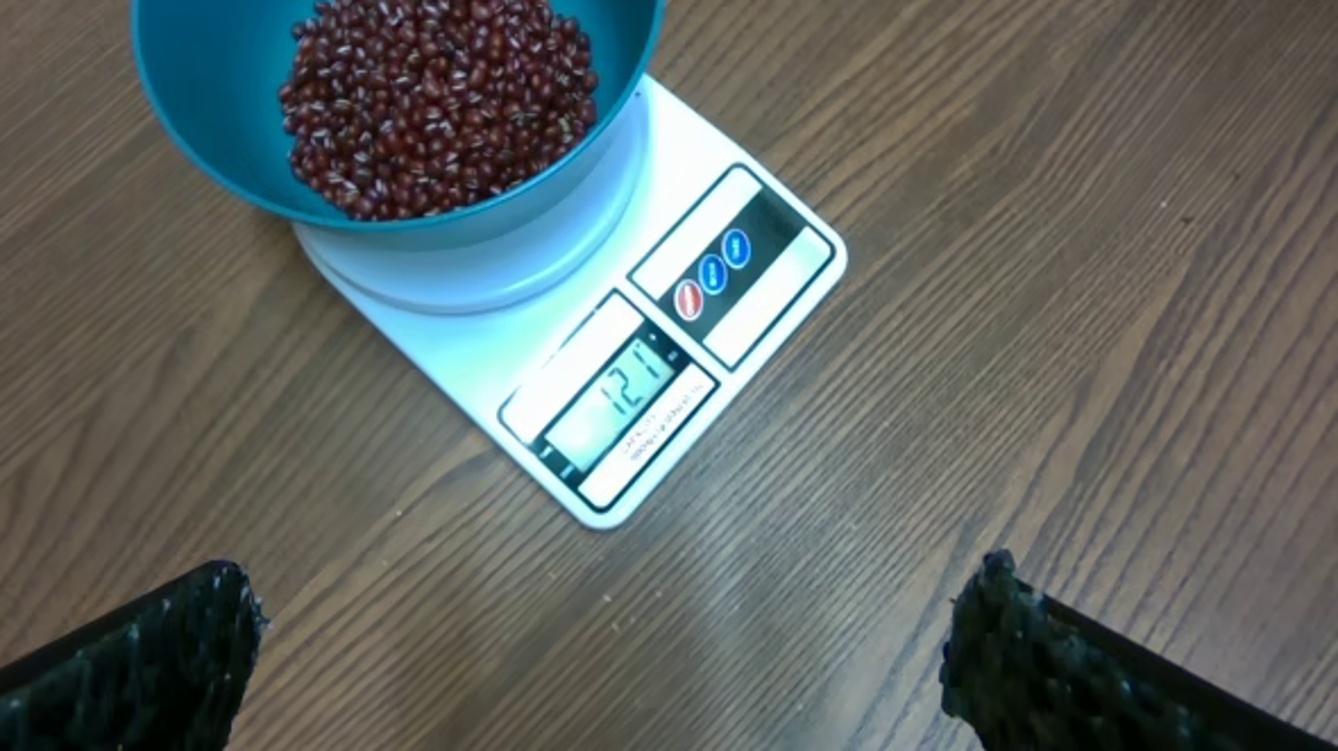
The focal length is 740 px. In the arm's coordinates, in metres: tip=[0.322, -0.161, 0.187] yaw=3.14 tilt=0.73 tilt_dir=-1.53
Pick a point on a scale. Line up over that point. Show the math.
Scale: at (595, 327)
Where the gripper would land: (629, 568)
Error right in the picture ≈ -0.013 m
Error up in the picture ≈ 0.088 m
Picture right, in the arm's axes = (cos(yaw), sin(yaw)) = (cos(3.14), sin(3.14)) = (-1.000, 0.002)
Picture up, in the arm's axes = (-sin(yaw), cos(yaw)) = (-0.002, -1.000)
Move = error right · picture right + error up · picture up = -0.013 · (-1.000, 0.002) + 0.088 · (-0.002, -1.000) = (0.013, -0.088) m
New position = tip + move = (0.322, -0.161) + (0.013, -0.088) = (0.335, -0.249) m
Length of the move = √(0.013² + (-0.088)²) = 0.089 m
Lined up already (within 0.02 m)? 0.089 ≥ 0.02, so no
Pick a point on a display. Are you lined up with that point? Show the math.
Display: at (636, 377)
Where the gripper would land: (629, 568)
Error right in the picture ≈ 0.002 m
Error up in the picture ≈ 0.070 m
Picture right, in the arm's axes = (cos(yaw), sin(yaw)) = (cos(3.14), sin(3.14)) = (-1.000, 0.002)
Picture up, in the arm's axes = (-sin(yaw), cos(yaw)) = (-0.002, -1.000)
Move = error right · picture right + error up · picture up = 0.002 · (-1.000, 0.002) + 0.070 · (-0.002, -1.000) = (-0.002, -0.070) m
New position = tip + move = (0.322, -0.161) + (-0.002, -0.070) = (0.320, -0.231) m
Length of the move = √((-0.002)² + (-0.070)²) = 0.070 m
Lined up (within 0.02 m)? 0.070 ≥ 0.02, so no
